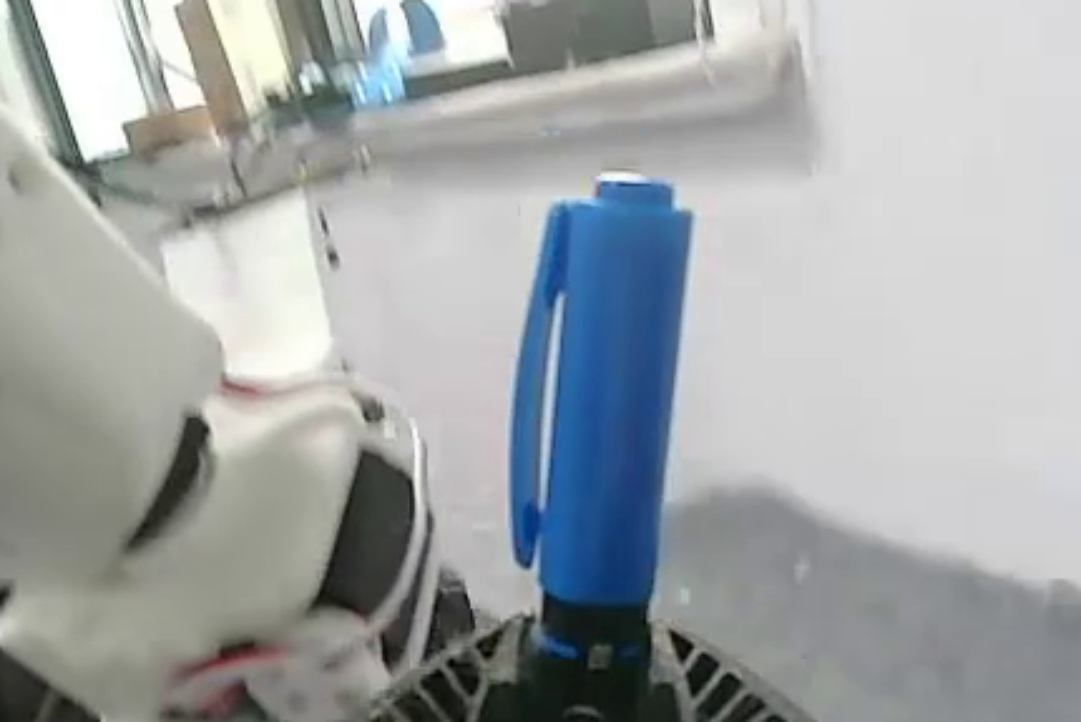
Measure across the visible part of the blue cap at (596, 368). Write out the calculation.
Real span ≈ 4.3 cm
Opposite edges: (572, 603), (616, 175)
Apparent span = √((616 - 572)² + (603 - 175)²) = 430 px
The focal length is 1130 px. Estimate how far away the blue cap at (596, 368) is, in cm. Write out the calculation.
Distance from the camera = focal length × real span / apparent span = 1130 × 4.3 / 430 = 11.3 cm
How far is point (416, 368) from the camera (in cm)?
111.5
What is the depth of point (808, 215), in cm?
62.0
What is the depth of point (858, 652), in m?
0.534
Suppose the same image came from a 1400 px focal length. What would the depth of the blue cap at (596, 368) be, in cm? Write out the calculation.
Distance from the camera = focal length × real span / apparent span = 1400 × 4.3 / 430 = 14.0 cm
